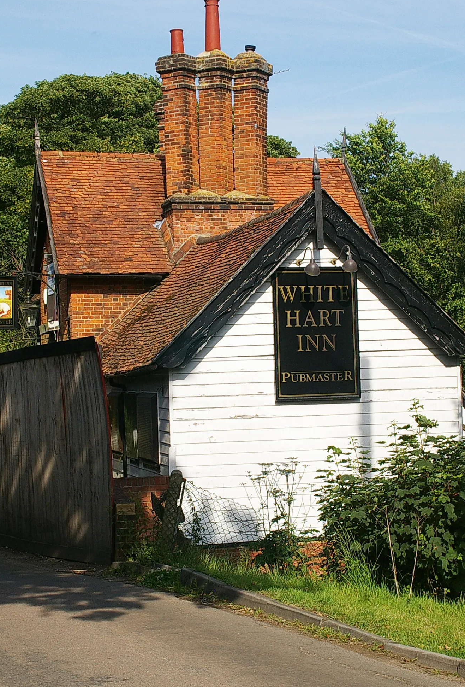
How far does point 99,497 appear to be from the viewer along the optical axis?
39.5 ft

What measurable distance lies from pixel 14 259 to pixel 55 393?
24.6 metres

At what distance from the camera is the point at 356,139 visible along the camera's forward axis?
134ft

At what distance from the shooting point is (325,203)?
14.7 metres

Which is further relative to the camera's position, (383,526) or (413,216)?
(413,216)

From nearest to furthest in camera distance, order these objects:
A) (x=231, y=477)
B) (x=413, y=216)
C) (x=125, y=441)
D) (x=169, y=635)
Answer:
1. (x=169, y=635)
2. (x=231, y=477)
3. (x=125, y=441)
4. (x=413, y=216)

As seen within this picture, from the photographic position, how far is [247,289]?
14.3m

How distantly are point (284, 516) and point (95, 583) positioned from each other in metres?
2.78

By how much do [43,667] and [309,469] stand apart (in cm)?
799

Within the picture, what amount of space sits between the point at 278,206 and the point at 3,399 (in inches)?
374

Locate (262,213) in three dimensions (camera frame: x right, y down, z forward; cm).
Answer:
(64, -282, 2022)

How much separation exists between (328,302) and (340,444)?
2257mm

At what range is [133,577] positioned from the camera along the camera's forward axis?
11.2 meters

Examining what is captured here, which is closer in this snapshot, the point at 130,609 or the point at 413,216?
the point at 130,609

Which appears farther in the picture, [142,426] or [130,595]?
[142,426]

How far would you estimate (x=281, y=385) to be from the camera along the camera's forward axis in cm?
1442

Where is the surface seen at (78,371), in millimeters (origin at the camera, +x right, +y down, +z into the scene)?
(-2058, 374, 12456)

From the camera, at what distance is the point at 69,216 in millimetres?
20210

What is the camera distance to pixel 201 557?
11.7 m

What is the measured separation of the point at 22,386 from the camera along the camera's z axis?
14459 mm

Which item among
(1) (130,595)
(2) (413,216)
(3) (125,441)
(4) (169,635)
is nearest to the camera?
(4) (169,635)

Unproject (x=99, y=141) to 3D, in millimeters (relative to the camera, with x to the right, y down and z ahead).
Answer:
(-5815, -8804, 40816)

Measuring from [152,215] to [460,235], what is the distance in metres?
22.0
